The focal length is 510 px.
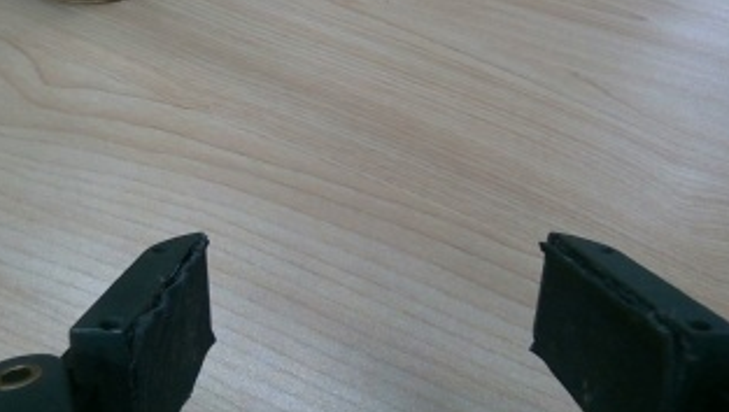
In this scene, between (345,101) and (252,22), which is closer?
(345,101)

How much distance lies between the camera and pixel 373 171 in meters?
0.183

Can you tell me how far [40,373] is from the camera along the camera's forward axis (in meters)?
0.061

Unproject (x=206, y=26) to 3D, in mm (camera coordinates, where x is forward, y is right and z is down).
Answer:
(222, -70, -79)

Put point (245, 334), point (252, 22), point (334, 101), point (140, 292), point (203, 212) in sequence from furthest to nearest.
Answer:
point (252, 22) → point (334, 101) → point (203, 212) → point (245, 334) → point (140, 292)

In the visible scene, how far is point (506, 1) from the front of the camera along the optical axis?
0.252 meters

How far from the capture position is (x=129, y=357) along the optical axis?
0.208ft

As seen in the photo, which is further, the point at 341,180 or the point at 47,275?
the point at 341,180

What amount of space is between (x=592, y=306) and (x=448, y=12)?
192 mm

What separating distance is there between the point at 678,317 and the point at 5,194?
188mm

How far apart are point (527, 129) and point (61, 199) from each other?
172mm

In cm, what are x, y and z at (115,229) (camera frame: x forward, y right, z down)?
(15.8, -8.1, 0.7)

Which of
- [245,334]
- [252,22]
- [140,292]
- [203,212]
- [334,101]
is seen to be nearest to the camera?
[140,292]

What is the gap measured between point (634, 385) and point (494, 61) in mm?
175

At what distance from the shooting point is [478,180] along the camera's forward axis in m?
0.185

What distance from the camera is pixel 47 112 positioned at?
0.604 ft

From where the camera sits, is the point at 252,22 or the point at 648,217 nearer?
the point at 648,217

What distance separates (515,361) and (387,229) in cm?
5.6

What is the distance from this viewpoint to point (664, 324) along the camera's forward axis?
0.229ft

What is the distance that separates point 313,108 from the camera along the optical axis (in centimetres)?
19.8

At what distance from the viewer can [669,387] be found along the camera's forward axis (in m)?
0.069

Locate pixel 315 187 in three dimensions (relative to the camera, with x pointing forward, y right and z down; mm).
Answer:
(176, -17, -6)

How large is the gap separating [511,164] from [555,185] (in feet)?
0.056
